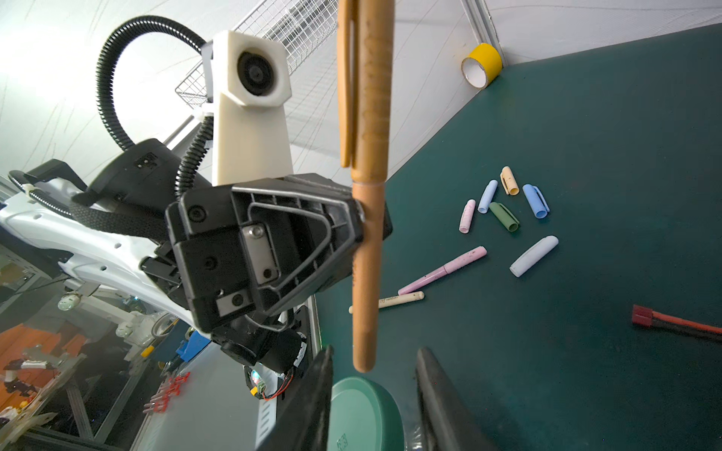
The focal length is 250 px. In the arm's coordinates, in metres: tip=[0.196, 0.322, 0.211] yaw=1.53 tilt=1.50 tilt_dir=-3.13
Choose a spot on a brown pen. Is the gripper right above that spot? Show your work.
Brown pen: pixel (364, 16)
Spot straight below the gripper: below the image
Error right in the image ≈ 0.055 m
Error up in the image ≈ 0.028 m
Image right, in the arm's axes = (cos(yaw), sin(yaw)) = (cos(1.53), sin(1.53)) = (0.041, 0.999)
Image up, in the arm's axes = (-sin(yaw), cos(yaw)) = (-0.999, 0.041)
Move = error right × image right + error up × image up = 0.055 × (0.041, 0.999) + 0.028 × (-0.999, 0.041) = (-0.026, 0.056) m
Target = tip + move = (0.196, 0.322) + (-0.026, 0.056) = (0.170, 0.378) m
Length of the move = √((-0.026)² + 0.056²) = 0.062 m
Lined up (within 0.02 m)? 0.062 ≥ 0.02, so no
